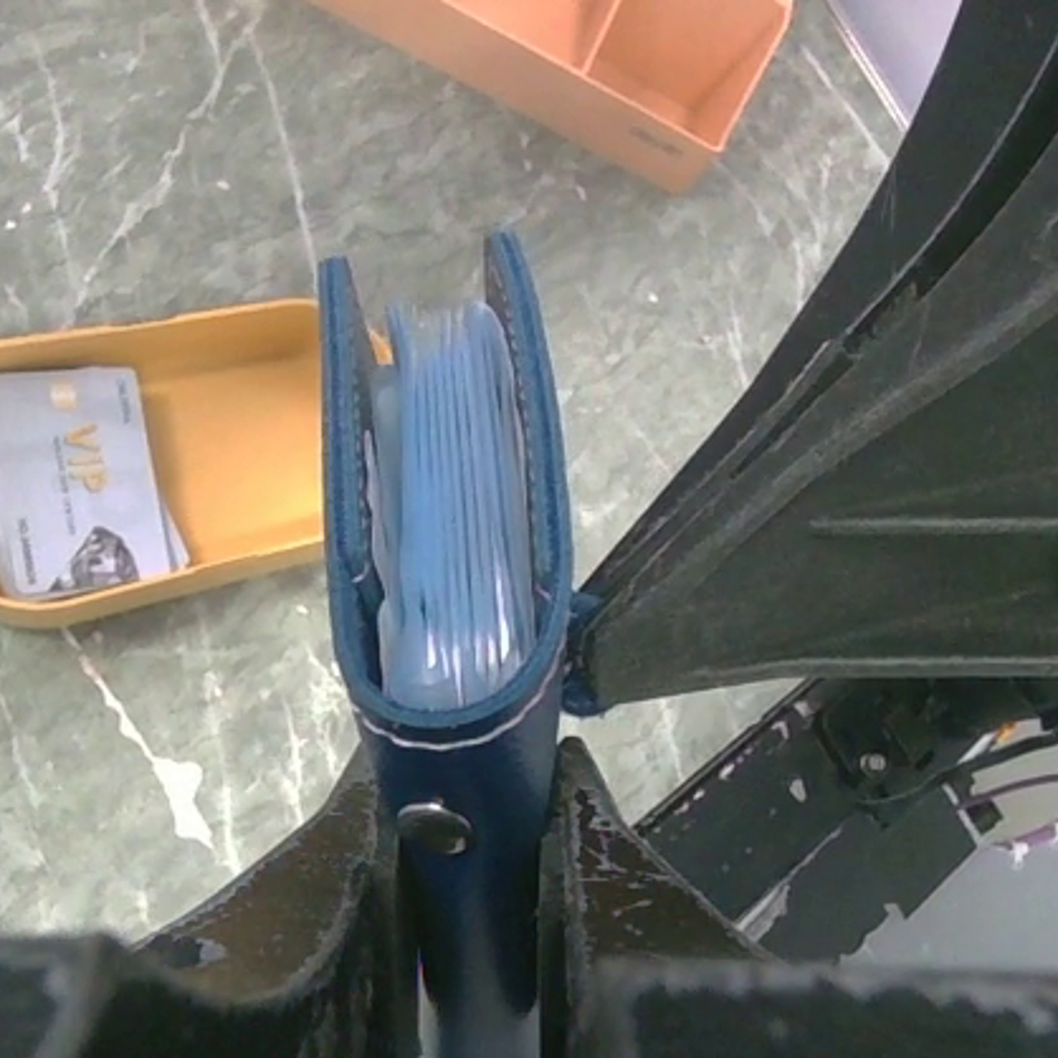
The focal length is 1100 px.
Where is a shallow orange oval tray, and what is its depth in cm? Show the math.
Pixel: (239, 406)
Edge pixels: (98, 328), (138, 606)
Apparent size = √((138 − 98)² + (606 − 328)²) = 281 px
True size ≈ 11.0 cm
Distance from the camera = focal length × true size ÷ apparent size = 1100 × 11.0 ÷ 281 = 43.1 cm
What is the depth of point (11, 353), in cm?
40.0
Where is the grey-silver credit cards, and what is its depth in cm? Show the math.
Pixel: (67, 474)
Edge pixels: (35, 369), (96, 589)
Apparent size = √((96 − 35)² + (589 − 369)²) = 228 px
True size ≈ 8.7 cm
Distance from the camera = focal length × true size ÷ apparent size = 1100 × 8.7 ÷ 228 = 42.0 cm
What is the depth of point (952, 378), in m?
0.13
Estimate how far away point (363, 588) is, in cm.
9.4
